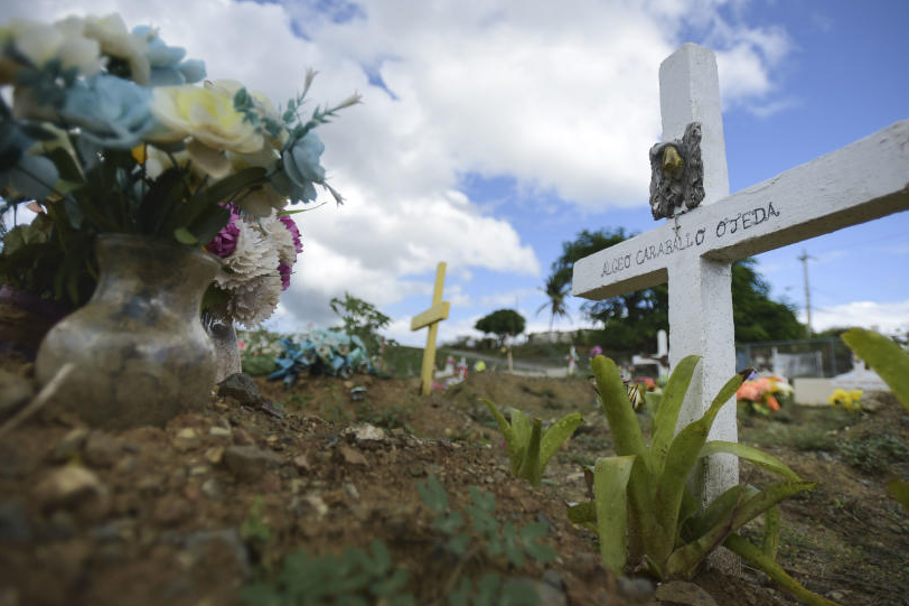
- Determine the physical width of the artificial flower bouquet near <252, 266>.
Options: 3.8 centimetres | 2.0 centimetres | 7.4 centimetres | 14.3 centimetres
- 14.3 centimetres
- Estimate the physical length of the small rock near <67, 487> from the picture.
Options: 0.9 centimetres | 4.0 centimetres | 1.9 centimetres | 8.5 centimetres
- 4.0 centimetres
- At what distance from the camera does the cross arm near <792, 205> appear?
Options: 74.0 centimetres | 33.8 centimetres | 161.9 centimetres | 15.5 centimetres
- 74.0 centimetres
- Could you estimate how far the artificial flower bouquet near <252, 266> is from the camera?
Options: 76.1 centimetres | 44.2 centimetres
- 76.1 centimetres
